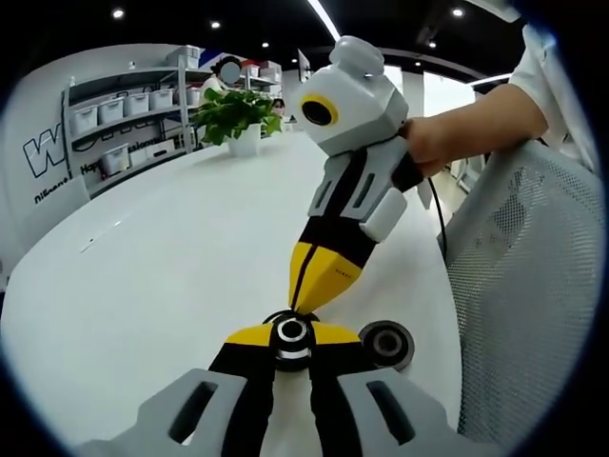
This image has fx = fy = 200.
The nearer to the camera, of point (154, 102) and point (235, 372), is point (235, 372).
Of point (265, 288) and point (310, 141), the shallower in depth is point (265, 288).
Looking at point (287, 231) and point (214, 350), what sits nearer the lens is point (214, 350).
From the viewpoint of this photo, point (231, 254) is 220 millimetres away.
